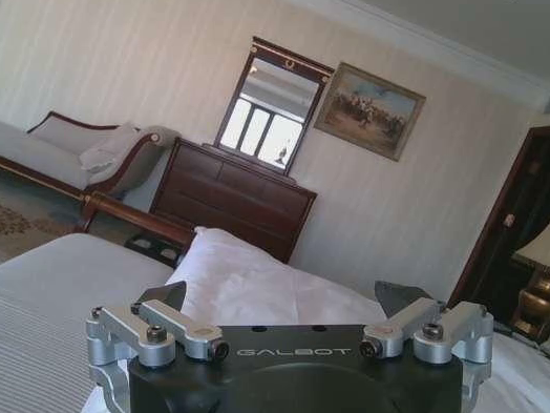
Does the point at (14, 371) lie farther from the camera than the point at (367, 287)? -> No
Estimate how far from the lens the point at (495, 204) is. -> 3.67 m
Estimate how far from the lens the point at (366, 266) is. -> 3.75 m
